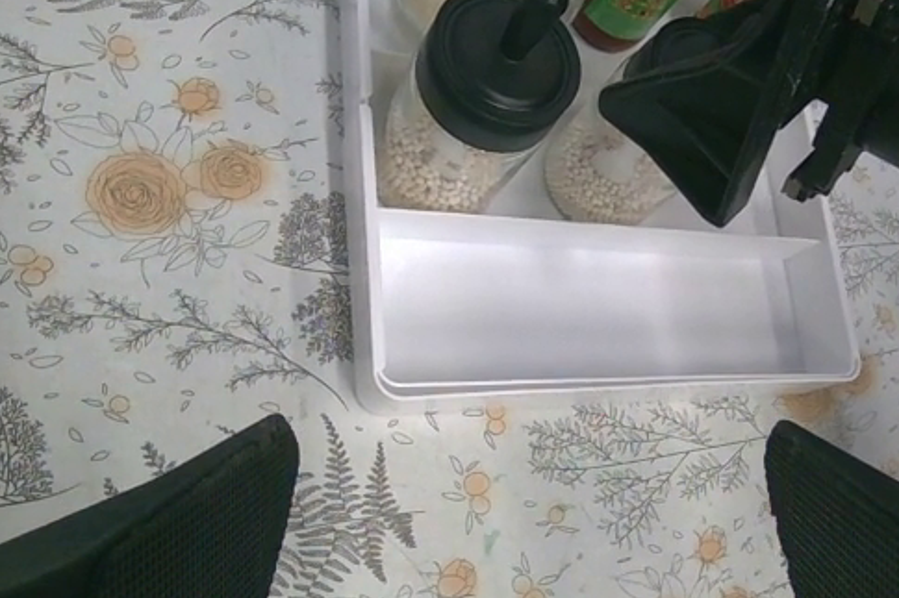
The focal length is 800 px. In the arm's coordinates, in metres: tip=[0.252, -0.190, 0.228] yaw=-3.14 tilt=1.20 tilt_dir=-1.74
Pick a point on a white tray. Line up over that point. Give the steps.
White tray: at (590, 297)
Spot straight below the gripper: (328, 512)
Gap right in the picture ≈ 0.126 m
Gap up in the picture ≈ 0.116 m
Picture right, in the arm's axes = (cos(yaw), sin(yaw)) = (cos(-3.14), sin(-3.14)) = (-1.000, -0.002)
Picture up, in the arm's axes = (-sin(yaw), cos(yaw)) = (0.002, -1.000)
Move = gap right · picture right + gap up · picture up = 0.126 · (-1.000, -0.002) + 0.116 · (0.002, -1.000) = (-0.126, -0.116) m
New position = tip + move = (0.252, -0.190) + (-0.126, -0.116) = (0.126, -0.306) m
Length of the move = √((-0.126)² + (-0.116)²) = 0.171 m
Already lined up (within 0.02 m)? 0.171 ≥ 0.02, so no
